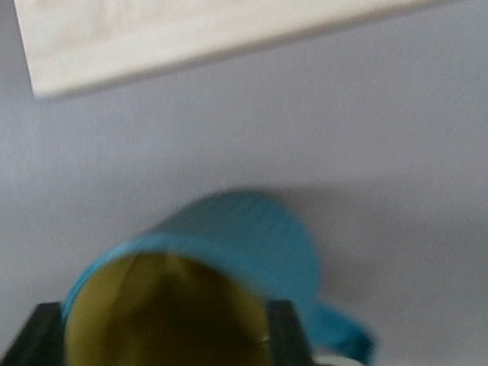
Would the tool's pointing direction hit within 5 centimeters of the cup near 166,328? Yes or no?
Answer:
Yes.
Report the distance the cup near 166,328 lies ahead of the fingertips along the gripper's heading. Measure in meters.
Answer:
0.068 meters.
